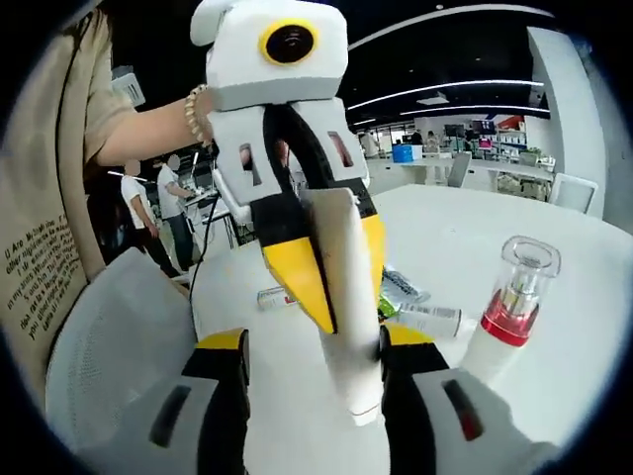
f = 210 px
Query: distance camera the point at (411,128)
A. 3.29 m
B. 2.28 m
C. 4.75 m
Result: C
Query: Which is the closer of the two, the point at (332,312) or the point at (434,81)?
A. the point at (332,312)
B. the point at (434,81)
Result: A
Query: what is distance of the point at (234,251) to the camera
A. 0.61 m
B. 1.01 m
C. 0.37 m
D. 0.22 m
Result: A
